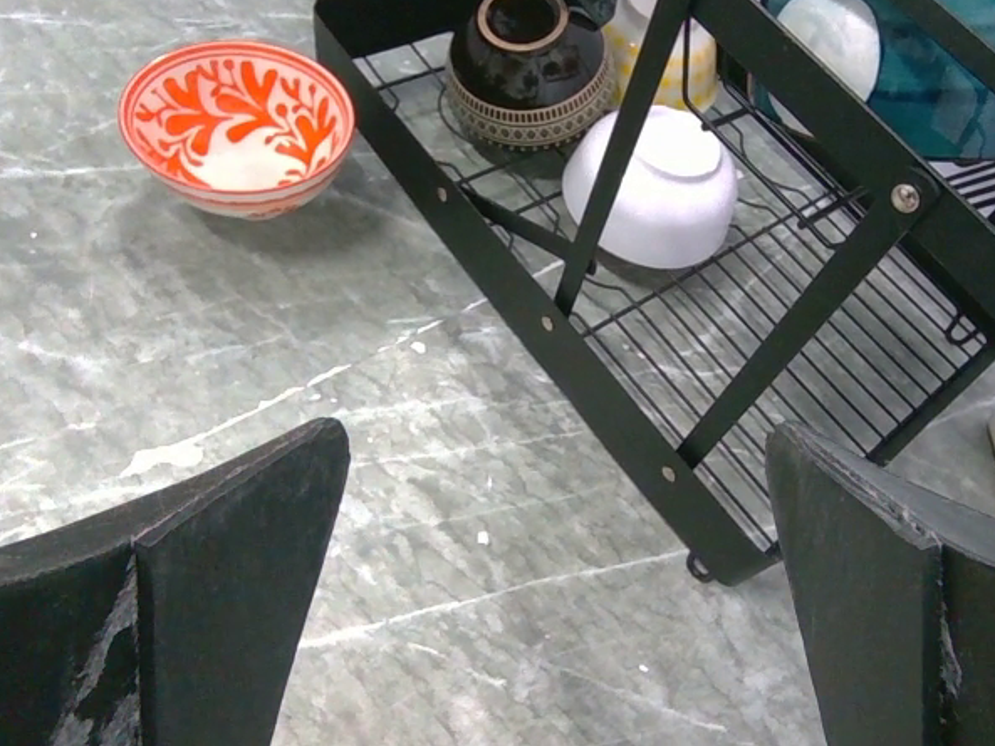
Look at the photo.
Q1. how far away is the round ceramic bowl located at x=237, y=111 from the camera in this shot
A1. approx. 42.6 centimeters

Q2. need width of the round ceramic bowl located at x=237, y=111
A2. approx. 11.5 centimeters

